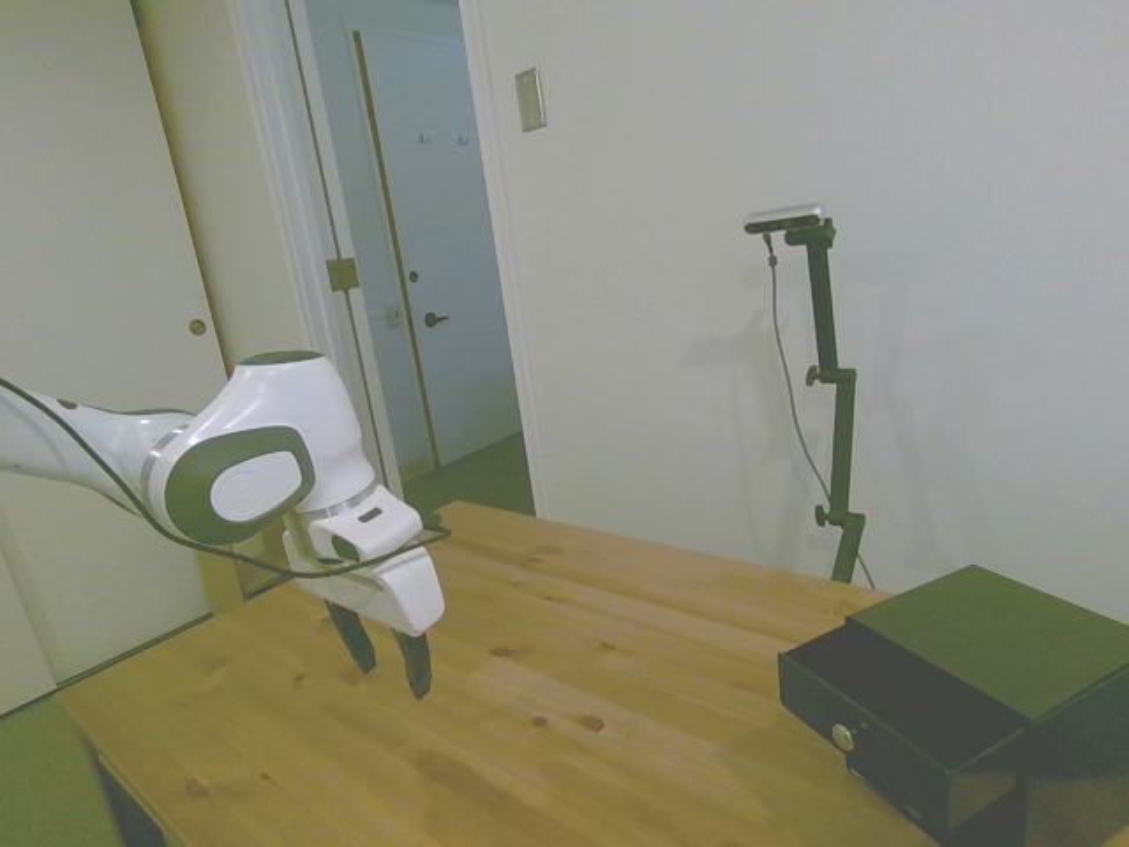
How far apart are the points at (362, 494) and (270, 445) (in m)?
0.10
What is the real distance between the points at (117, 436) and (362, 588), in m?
0.24
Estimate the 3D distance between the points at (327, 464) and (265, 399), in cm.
7.5
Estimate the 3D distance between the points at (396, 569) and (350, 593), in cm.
9.6
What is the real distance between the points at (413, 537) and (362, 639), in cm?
18.7
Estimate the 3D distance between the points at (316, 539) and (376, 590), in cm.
7.0
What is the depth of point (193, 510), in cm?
50.2
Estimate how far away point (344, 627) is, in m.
0.71
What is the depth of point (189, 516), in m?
0.50
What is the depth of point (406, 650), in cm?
64.3
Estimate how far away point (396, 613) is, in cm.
61.0
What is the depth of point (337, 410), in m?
0.59
